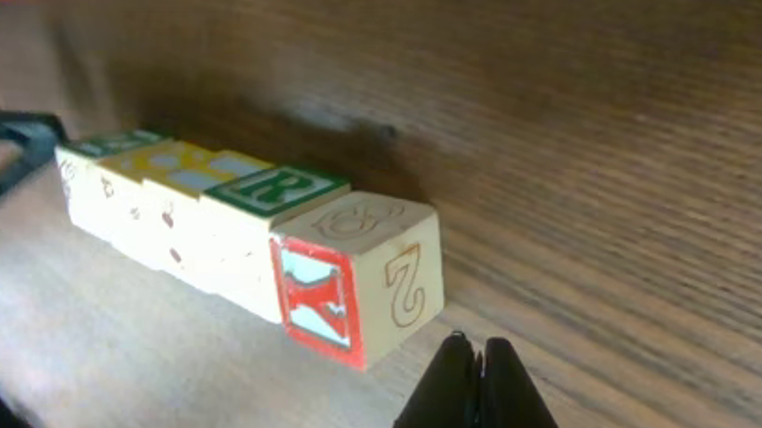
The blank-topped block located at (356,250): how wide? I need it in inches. 1.6 in.
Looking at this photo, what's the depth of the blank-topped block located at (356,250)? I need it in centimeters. 13.3 cm.
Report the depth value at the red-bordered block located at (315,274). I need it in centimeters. 13.9 cm.
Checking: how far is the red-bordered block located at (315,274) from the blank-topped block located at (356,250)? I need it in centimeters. 1.4 cm.
